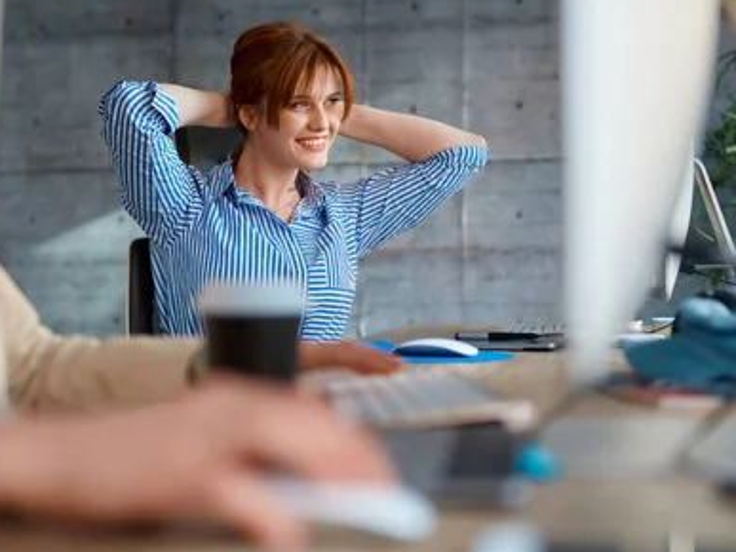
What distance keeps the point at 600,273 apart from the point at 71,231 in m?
5.12

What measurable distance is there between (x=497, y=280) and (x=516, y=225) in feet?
0.95

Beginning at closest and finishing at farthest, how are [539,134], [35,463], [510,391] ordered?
[35,463]
[510,391]
[539,134]

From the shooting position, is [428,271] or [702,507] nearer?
[702,507]

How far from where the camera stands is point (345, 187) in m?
2.59

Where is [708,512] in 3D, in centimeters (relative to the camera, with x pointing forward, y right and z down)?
(54, 18, 13)

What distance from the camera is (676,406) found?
34.4 inches

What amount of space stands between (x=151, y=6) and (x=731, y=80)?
3014 millimetres

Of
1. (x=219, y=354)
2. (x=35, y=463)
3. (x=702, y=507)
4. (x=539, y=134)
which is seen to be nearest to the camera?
(x=35, y=463)

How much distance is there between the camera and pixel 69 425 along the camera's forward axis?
0.45m

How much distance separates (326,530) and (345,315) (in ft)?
6.22

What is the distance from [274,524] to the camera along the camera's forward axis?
1.43ft

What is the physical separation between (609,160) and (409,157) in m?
2.19

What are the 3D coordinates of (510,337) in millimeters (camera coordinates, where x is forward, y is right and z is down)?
(1895, 273, 119)

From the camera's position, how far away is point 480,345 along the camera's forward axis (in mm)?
1813

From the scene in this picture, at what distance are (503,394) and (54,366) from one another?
468 mm

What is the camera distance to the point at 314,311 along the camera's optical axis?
2.27 meters

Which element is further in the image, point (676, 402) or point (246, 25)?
point (246, 25)

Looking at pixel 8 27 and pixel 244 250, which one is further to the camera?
pixel 8 27

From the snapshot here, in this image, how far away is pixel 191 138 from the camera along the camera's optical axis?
2624 mm

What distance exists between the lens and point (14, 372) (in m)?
1.02

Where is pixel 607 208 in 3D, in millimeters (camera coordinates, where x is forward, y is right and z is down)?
(484, 117, -33)

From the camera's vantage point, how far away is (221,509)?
43cm
